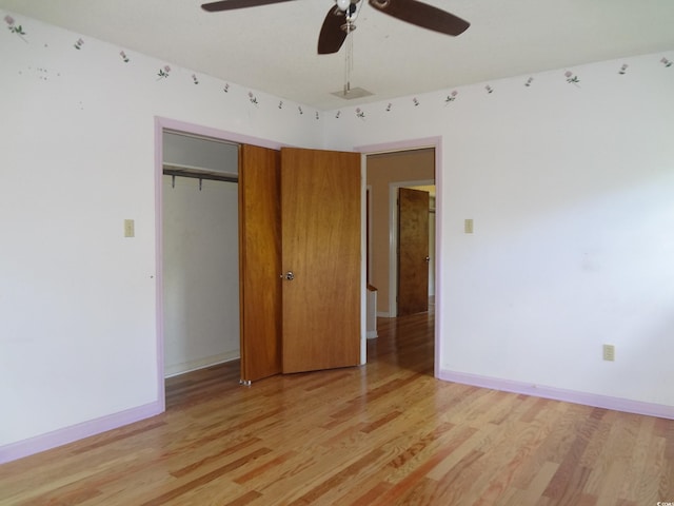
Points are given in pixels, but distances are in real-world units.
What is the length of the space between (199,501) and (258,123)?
292cm

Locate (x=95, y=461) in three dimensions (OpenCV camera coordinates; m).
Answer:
(-1.32, 1.13, 2.64)

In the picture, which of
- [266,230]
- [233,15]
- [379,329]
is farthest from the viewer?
[379,329]

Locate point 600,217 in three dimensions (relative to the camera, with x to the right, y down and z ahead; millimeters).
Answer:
(1885, -252, 3461)

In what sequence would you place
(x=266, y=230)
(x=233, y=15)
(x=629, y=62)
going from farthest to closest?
(x=266, y=230)
(x=629, y=62)
(x=233, y=15)

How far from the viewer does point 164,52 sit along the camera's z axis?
127 inches

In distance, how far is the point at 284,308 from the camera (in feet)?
13.8

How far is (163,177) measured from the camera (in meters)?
4.24

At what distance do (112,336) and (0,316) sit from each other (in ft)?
2.12

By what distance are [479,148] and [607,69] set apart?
1010mm

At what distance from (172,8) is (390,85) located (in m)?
1.90

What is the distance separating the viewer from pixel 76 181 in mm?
2916

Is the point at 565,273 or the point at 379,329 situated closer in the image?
the point at 565,273

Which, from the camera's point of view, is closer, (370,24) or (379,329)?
(370,24)

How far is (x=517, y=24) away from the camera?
2.81 metres

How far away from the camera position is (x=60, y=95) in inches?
112

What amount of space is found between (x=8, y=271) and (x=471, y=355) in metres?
3.30

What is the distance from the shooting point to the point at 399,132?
4332 mm

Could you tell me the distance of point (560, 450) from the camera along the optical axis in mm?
2740

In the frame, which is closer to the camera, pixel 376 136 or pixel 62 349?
pixel 62 349

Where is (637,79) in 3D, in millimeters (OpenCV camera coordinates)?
(2059, -1186, 3316)

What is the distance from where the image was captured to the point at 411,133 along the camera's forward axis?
168 inches

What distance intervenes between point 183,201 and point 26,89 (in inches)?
69.1
